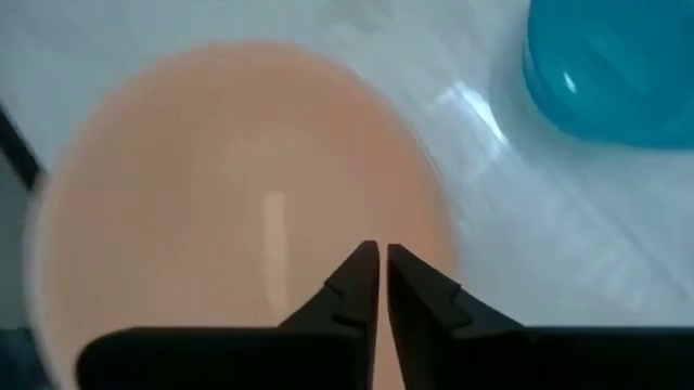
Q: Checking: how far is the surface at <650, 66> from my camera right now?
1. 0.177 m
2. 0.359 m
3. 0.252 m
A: 1.
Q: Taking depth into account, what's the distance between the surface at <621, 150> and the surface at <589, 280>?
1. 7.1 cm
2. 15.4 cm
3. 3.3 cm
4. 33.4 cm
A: 1.
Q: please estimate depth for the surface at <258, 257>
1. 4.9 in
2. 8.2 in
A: 2.
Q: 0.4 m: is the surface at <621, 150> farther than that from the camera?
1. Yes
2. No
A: 2.
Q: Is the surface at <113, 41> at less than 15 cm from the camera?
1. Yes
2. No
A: 2.
